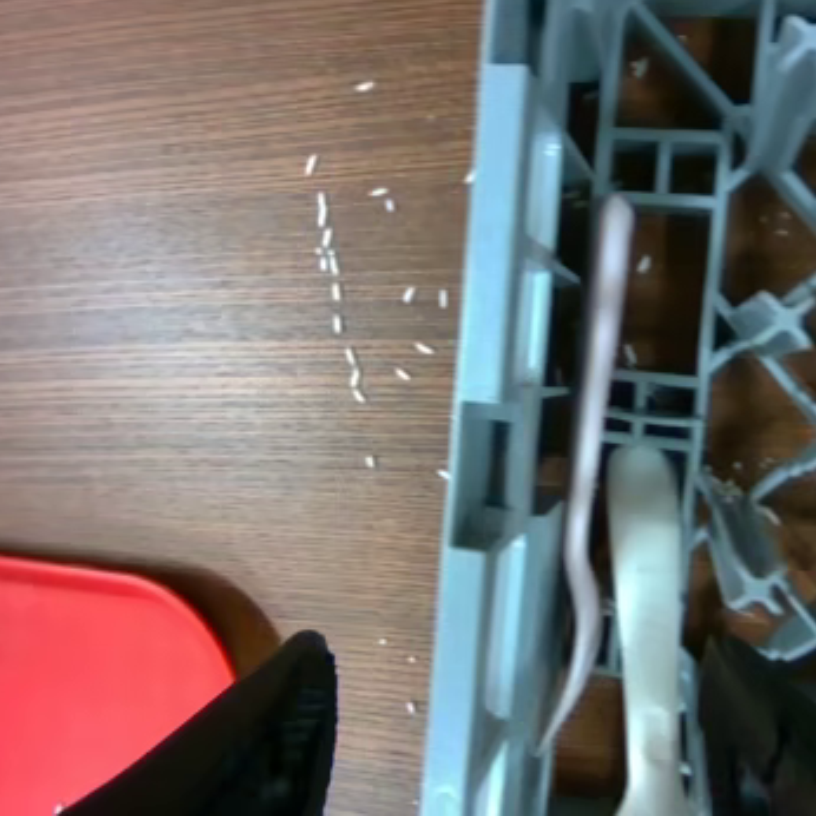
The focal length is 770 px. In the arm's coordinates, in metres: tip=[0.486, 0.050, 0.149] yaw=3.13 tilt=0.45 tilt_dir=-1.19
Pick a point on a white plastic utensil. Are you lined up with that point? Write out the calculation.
White plastic utensil: pixel (642, 477)
Where the gripper would land: (602, 502)
Error right in the picture ≈ 0.012 m
Error up in the picture ≈ 0.007 m
Picture right, in the arm's axes = (cos(yaw), sin(yaw)) = (cos(3.13), sin(3.13)) = (-1.000, 0.012)
Picture up, in the arm's axes = (-sin(yaw), cos(yaw)) = (-0.012, -1.000)
Move = error right × picture right + error up × picture up = 0.012 × (-1.000, 0.012) + 0.007 × (-0.012, -1.000) = (-0.012, -0.007) m
Goal = tip + move = (0.486, 0.050) + (-0.012, -0.007) = (0.474, 0.043) m
Distance to move = √((-0.012)² + (-0.007)²) = 0.014 m
Lined up (within 0.02 m)? 0.014 < 0.02, so yes
